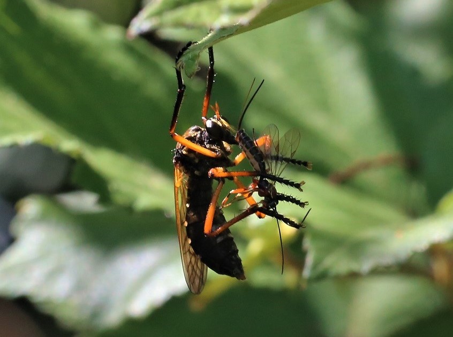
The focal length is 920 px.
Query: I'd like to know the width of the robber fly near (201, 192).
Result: 9 mm
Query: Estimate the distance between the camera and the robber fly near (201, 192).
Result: 107 mm
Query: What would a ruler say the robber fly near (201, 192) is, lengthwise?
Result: 28 mm
